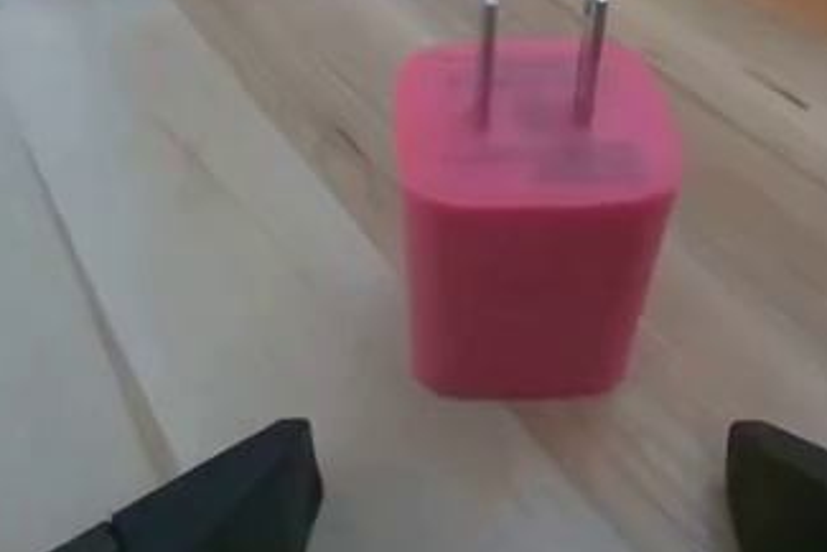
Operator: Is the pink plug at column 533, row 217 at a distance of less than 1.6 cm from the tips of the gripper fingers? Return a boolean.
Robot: false
